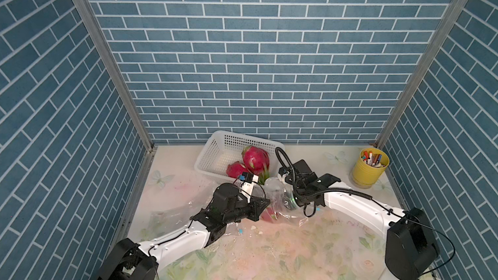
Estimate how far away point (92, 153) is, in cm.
82.8
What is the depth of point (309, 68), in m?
0.960
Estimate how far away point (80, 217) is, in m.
0.775
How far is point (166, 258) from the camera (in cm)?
49.1
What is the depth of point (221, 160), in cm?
116.2
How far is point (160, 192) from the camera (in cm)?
105.8
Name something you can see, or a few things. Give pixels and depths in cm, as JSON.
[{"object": "yellow pen cup", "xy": [370, 163], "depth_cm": 102.8}]
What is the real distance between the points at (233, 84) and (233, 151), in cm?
32.0
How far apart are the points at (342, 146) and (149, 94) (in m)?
0.970
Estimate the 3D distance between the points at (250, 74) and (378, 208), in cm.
70.4
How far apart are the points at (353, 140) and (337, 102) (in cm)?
27.3
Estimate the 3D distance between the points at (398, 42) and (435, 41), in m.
0.120
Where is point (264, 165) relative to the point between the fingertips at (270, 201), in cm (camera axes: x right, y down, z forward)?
-1.3, -12.5, 17.3
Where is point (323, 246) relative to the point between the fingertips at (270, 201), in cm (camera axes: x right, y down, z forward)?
20.5, 17.9, 8.0
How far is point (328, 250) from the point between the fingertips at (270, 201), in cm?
30.1
